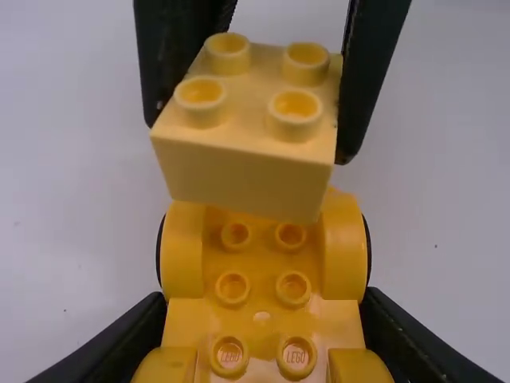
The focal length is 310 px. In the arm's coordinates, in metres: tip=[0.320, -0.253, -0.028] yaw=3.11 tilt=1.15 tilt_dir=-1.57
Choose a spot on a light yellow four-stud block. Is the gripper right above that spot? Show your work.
Light yellow four-stud block: at (247, 159)
Going straight down, the gripper lands at: (263, 307)
Gap right in the image ≈ 0.001 m
Gap up in the image ≈ 0.005 m
Image right, in the arm's axes = (cos(yaw), sin(yaw)) = (cos(3.11), sin(3.11)) = (-1.000, 0.032)
Image up, in the arm's axes = (-sin(yaw), cos(yaw)) = (-0.032, -1.000)
Move = gap right × image right + gap up × image up = 0.001 × (-1.000, 0.032) + 0.005 × (-0.032, -1.000) = (-0.001, -0.005) m
Target = tip + move = (0.320, -0.253) + (-0.001, -0.005) = (0.319, -0.258) m
Distance to move = √((-0.001)² + (-0.005)²) = 0.005 m
Lined up (within 0.02 m)? 0.005 < 0.02, so yes
